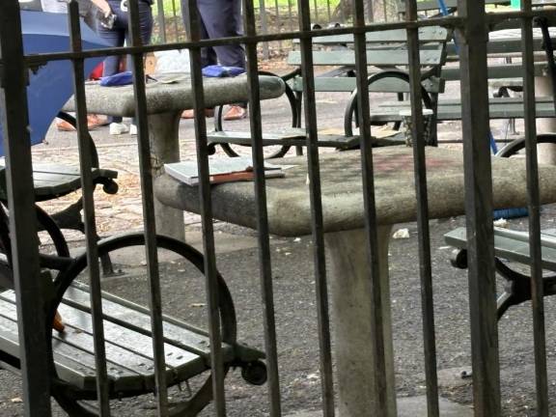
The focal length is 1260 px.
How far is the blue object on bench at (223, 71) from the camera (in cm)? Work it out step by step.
Endpoints: (201, 71), (244, 71)
Actual size ≈ 21.0 cm
Size in the image = 244 - 201 = 43 px
Depth = focal length * actual size / size in the image = 1260 * 21.0 / 43 = 615.3 cm
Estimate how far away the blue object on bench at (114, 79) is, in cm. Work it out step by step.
Endpoints: (99, 81), (133, 77)
Actual size ≈ 16.5 cm
Size in the image = sqrt((133 - 99)^2 + (81 - 77)^2) = 34 px
Depth = focal length * actual size / size in the image = 1260 * 16.5 / 34 = 611.5 cm
